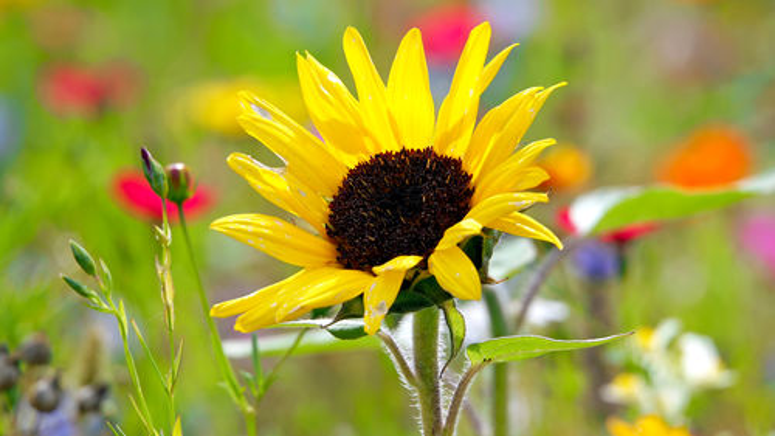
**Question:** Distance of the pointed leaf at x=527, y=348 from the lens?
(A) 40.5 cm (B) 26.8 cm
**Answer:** A

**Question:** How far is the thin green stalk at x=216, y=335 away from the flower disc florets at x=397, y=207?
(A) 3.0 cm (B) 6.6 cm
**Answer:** B

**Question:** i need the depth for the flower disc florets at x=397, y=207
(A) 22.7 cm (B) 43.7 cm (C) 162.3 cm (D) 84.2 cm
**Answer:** B

